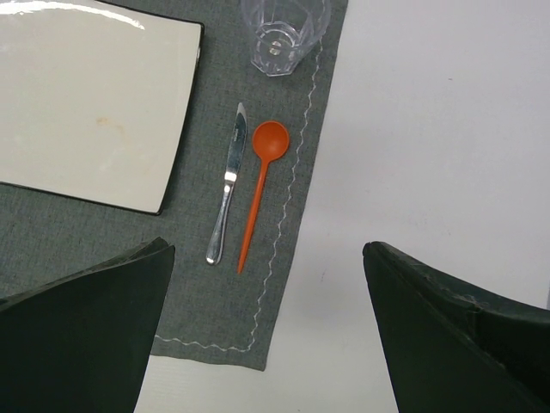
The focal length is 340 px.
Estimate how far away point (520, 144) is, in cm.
43.3
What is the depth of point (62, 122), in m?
0.359
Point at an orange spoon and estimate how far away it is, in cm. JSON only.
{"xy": [270, 139], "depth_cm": 38.4}
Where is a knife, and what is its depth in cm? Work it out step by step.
Location: (239, 129)
Edges: (211, 264), (244, 109)
Apparent size = √((244 - 211)² + (264 - 109)²) = 158 px
Physical size ≈ 18.2 cm
Depth = focal length × physical size / apparent size = 340 × 18.2 / 158 = 39.2 cm
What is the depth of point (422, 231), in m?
0.416
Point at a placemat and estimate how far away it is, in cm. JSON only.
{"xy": [218, 317], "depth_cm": 38.5}
